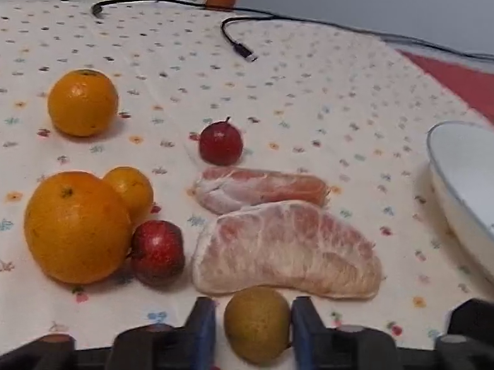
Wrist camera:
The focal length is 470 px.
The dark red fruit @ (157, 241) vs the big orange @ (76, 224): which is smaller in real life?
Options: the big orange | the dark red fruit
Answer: the dark red fruit
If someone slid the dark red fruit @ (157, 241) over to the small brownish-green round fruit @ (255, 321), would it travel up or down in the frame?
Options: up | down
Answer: down
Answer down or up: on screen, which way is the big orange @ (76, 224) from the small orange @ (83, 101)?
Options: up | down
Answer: down
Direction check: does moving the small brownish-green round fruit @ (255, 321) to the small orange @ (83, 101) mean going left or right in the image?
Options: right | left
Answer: left
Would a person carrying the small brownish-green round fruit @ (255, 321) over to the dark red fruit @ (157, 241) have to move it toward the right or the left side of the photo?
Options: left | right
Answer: left
